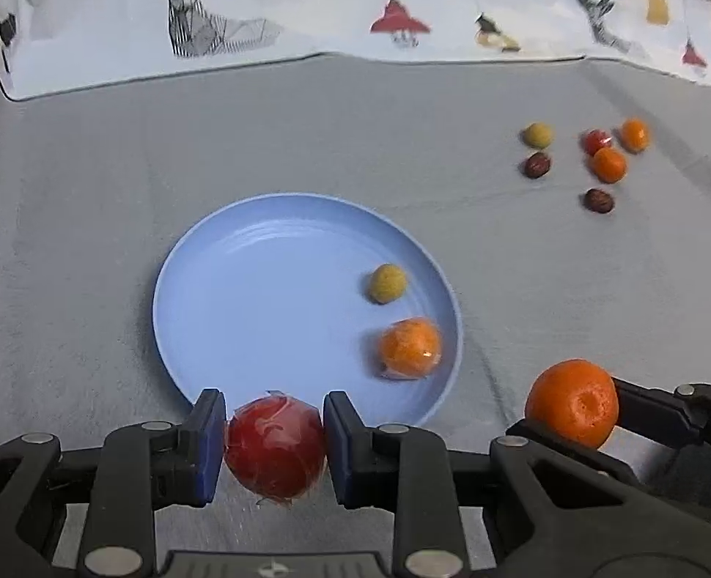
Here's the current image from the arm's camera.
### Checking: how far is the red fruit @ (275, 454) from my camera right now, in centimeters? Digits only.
13.0

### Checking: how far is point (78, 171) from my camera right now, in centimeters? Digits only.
40.0

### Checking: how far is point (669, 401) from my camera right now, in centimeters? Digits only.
17.8

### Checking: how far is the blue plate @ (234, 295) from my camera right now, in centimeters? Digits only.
35.7

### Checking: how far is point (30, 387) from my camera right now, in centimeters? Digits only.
29.2

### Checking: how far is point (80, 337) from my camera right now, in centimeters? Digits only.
32.0

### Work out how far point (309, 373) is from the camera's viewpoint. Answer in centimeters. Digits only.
34.0

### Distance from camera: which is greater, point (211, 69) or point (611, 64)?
point (611, 64)

